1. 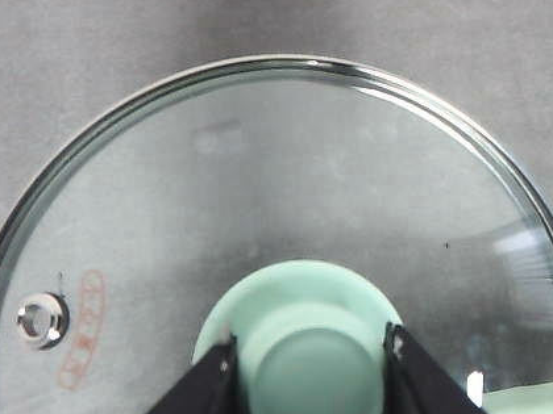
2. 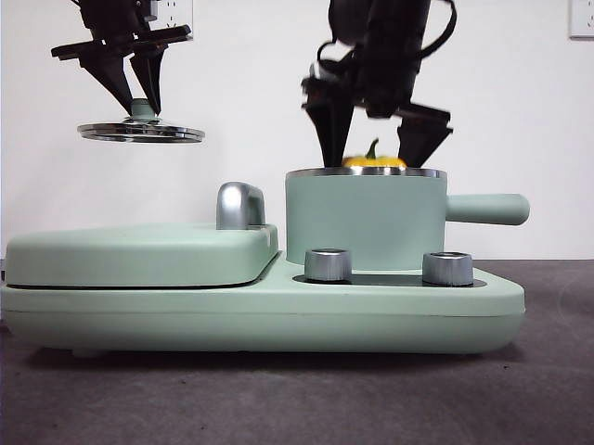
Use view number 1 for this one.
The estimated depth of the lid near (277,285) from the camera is 12.0 centimeters.
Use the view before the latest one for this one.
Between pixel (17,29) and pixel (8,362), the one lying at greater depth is pixel (17,29).
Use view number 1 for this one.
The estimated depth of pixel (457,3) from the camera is 40.6 centimeters.
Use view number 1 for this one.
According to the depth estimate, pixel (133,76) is 38.9 centimeters from the camera.
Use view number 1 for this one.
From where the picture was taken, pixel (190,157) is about 17.7 centimeters away.
